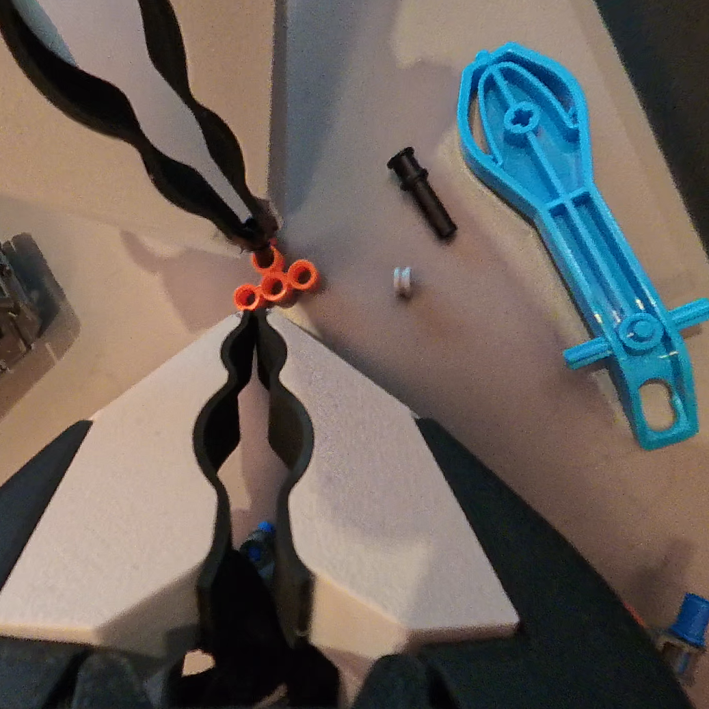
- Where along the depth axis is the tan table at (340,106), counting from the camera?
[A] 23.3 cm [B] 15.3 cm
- B
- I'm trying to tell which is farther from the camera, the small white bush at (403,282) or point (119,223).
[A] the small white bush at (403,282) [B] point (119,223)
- A
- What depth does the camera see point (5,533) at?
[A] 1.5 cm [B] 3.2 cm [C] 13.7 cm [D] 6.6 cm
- D
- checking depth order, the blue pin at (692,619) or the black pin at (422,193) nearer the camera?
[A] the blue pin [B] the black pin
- A
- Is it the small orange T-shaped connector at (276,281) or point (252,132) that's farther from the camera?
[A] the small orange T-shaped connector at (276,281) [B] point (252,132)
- A
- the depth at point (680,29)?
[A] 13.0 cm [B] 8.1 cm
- A
